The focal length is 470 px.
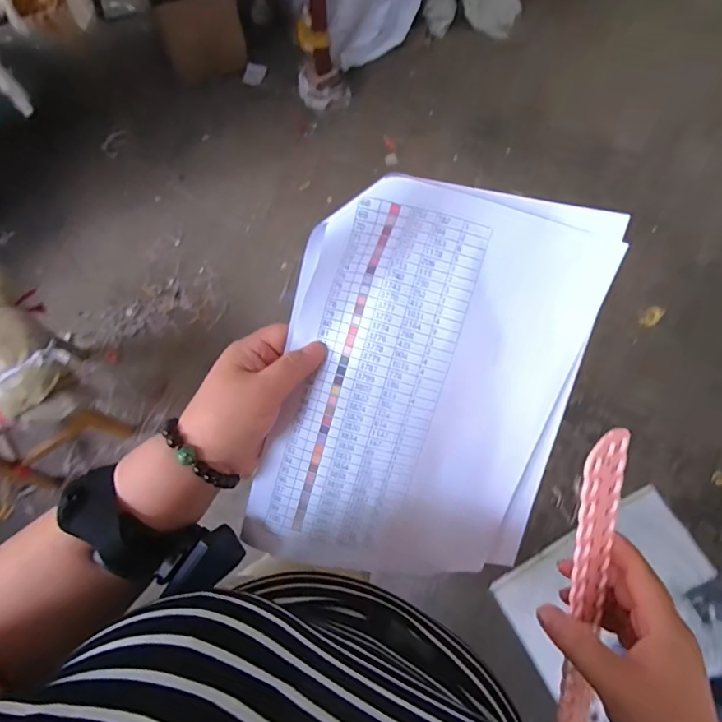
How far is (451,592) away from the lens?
43.54 inches

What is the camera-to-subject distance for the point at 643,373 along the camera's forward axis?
1.40 m

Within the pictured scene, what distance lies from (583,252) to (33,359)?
1104mm

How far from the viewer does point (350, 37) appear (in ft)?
6.66

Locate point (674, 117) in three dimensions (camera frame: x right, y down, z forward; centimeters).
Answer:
(115.0, -89.4, 171.5)

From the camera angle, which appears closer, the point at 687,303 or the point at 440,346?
the point at 440,346

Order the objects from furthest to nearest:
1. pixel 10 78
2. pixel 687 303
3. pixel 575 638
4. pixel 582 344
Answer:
1. pixel 687 303
2. pixel 10 78
3. pixel 582 344
4. pixel 575 638

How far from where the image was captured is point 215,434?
31.2 centimetres

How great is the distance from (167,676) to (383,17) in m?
2.41

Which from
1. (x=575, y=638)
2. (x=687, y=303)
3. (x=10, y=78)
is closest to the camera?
(x=575, y=638)

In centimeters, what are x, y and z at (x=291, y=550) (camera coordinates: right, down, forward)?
(-5.4, 14.6, 36.1)

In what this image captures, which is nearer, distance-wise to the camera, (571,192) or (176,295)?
(176,295)

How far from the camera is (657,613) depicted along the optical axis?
0.31m

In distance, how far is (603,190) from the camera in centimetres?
173.8

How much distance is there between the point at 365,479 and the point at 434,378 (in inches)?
3.67

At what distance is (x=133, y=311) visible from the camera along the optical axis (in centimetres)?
157.8

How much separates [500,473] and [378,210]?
0.748 feet

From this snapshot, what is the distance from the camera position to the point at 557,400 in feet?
1.18

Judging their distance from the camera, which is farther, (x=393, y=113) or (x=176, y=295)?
(x=393, y=113)

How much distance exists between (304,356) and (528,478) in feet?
0.68

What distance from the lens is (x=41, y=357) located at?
101.8 cm

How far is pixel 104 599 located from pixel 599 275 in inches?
15.75

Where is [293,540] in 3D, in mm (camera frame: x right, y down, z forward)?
(-51, 138, 359)
